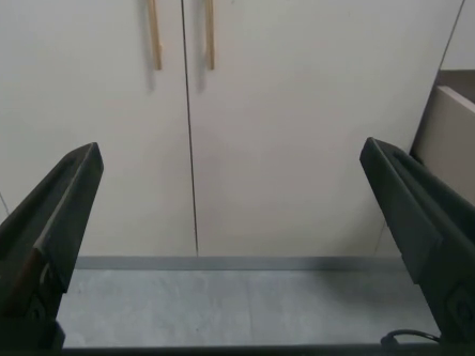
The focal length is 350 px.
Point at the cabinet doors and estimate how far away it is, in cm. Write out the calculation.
Location: (294, 110)
Opposite edges: (190, 113), (422, 113)
Apparent size = 422 − 190 = 232 px
Real size ≈ 38.9 cm
Depth = focal length × real size / apparent size = 350 × 38.9 / 232 = 58.7 cm
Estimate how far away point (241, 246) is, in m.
0.777
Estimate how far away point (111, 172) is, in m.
0.665
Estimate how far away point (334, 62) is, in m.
0.538
